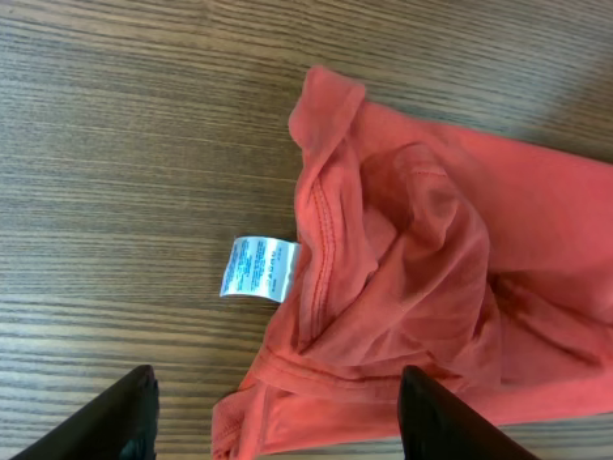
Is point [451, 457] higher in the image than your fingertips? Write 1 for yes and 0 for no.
0
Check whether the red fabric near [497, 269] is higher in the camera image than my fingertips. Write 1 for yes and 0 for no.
1
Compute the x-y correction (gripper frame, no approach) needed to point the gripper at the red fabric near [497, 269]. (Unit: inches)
right: 4.9 inches / down: 2.0 inches
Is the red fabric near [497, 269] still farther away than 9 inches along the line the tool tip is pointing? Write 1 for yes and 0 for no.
0
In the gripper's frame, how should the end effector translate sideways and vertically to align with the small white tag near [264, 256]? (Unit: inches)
left: 0.3 inches / down: 1.3 inches
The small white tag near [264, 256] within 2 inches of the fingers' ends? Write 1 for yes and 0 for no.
0
